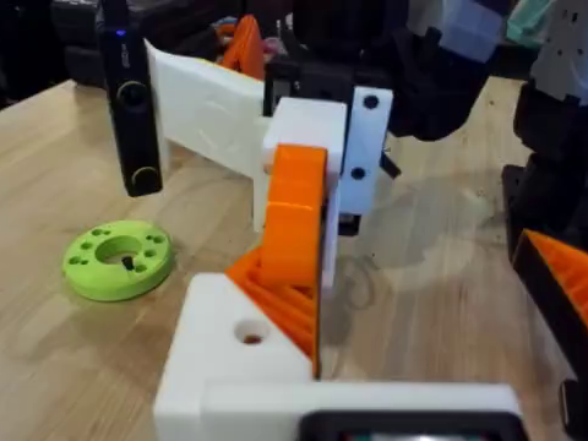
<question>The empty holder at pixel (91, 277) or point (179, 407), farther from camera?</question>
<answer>the empty holder at pixel (91, 277)</answer>
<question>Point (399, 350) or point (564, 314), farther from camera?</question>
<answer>point (399, 350)</answer>
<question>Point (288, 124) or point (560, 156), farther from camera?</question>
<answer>point (560, 156)</answer>
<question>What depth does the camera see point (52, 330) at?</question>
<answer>13.7in</answer>
